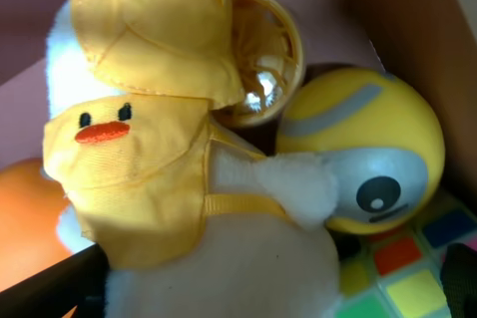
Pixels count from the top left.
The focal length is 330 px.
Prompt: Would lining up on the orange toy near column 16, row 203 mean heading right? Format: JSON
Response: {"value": false}

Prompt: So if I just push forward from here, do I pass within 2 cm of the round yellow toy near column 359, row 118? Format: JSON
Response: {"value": false}

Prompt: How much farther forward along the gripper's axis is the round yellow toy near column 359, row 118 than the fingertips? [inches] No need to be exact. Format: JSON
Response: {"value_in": 1}

